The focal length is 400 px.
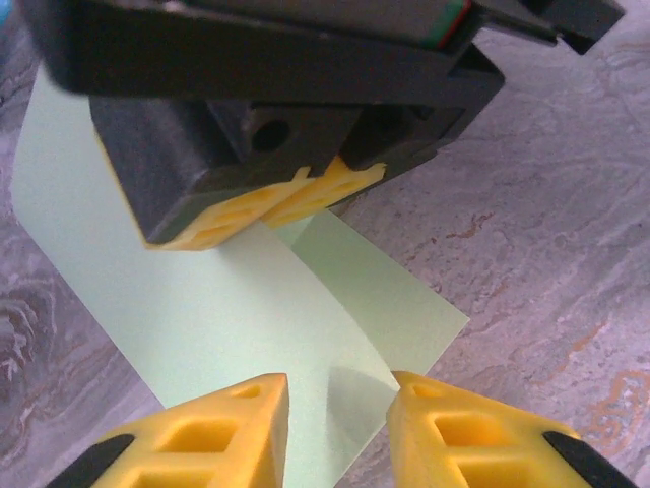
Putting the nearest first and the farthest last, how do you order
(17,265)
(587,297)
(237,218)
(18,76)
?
(237,218), (587,297), (17,265), (18,76)

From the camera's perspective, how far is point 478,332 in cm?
12.8

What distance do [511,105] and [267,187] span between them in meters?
0.107

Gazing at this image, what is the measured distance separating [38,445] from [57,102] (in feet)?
0.483

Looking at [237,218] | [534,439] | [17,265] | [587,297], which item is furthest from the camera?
[17,265]

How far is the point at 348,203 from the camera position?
5.82 inches

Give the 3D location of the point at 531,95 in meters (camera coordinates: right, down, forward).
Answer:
(0.069, -0.051, 0.135)

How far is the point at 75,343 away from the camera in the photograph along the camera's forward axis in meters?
0.176

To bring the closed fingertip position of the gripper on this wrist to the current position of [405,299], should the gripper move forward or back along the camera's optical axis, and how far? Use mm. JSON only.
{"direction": "forward", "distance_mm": 42}

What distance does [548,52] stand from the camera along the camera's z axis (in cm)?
13.6

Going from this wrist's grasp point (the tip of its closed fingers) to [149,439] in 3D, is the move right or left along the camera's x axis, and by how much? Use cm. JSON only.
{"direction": "left", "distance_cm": 3.0}

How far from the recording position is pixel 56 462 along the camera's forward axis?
16.8 cm

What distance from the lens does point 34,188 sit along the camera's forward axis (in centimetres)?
18.3

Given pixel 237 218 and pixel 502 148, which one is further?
pixel 502 148

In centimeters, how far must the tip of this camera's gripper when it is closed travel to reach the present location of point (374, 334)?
4.5

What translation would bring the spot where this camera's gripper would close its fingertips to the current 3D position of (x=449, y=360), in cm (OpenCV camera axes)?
(3.7, 0.3, 3.6)

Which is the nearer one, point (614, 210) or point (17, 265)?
point (614, 210)

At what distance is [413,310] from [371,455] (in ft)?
0.164

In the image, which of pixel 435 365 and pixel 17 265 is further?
pixel 17 265

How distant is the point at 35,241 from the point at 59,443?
9.5 cm

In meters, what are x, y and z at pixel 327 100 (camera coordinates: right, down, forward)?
(0.000, -0.018, 0.049)

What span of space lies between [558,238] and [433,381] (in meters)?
0.073

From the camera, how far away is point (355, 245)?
0.144 metres

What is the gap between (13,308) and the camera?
0.190 metres

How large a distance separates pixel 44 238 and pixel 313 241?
0.441 ft

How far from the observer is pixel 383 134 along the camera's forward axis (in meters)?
0.070

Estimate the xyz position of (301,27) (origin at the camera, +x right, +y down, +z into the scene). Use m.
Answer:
(-0.003, -0.021, 0.038)
